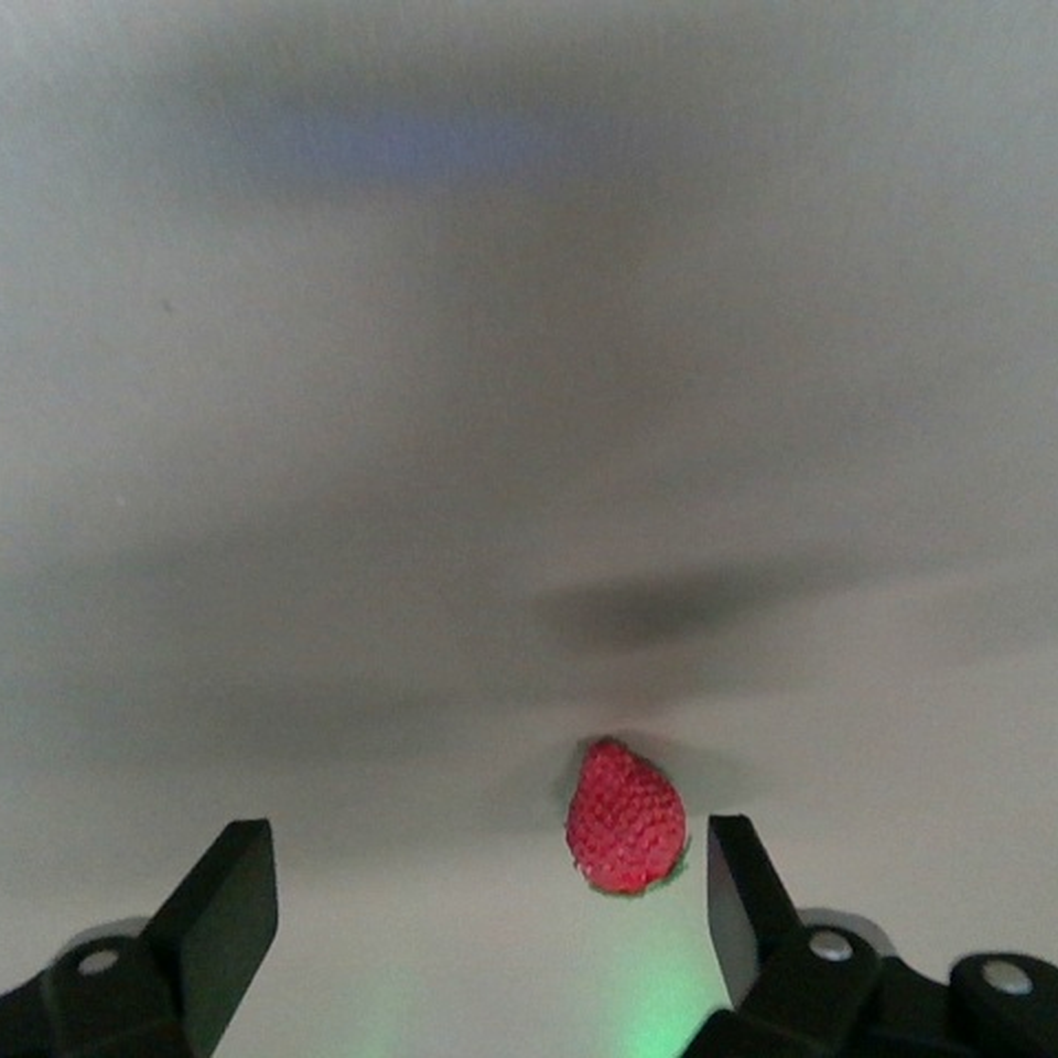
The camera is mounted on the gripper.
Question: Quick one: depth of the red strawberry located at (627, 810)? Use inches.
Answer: 8.1

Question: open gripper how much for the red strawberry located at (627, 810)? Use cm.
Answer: 2.9

